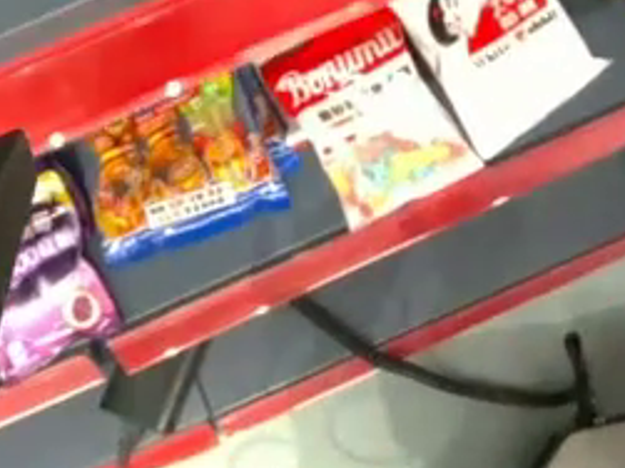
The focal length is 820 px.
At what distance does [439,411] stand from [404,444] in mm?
64

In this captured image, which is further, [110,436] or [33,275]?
[110,436]

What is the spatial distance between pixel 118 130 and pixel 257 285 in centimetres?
18.0

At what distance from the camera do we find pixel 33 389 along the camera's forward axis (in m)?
0.70

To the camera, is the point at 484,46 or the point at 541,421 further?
the point at 541,421

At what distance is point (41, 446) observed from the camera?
105.8 cm

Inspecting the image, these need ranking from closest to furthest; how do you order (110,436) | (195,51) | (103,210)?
(195,51) → (103,210) → (110,436)

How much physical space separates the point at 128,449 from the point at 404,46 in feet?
2.14

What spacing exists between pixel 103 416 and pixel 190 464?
14.3 centimetres

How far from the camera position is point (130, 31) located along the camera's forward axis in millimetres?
300

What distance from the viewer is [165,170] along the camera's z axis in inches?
26.97

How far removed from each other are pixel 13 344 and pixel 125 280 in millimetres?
108

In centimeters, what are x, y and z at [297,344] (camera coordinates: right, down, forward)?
(-1.9, 14.5, 107.8)

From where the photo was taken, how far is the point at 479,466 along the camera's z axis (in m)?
1.12

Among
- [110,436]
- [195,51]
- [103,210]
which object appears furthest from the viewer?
[110,436]

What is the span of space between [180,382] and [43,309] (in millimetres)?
386

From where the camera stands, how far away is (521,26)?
68.7 centimetres

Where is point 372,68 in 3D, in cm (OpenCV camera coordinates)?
(5.1, -13.9, 68.0)

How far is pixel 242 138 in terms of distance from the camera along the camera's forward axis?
27.15 inches

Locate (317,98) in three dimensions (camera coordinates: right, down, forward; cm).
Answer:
(0.5, -11.4, 68.6)

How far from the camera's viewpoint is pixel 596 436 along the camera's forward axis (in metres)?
1.04

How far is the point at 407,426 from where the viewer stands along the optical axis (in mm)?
1123

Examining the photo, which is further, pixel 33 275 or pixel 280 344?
pixel 280 344
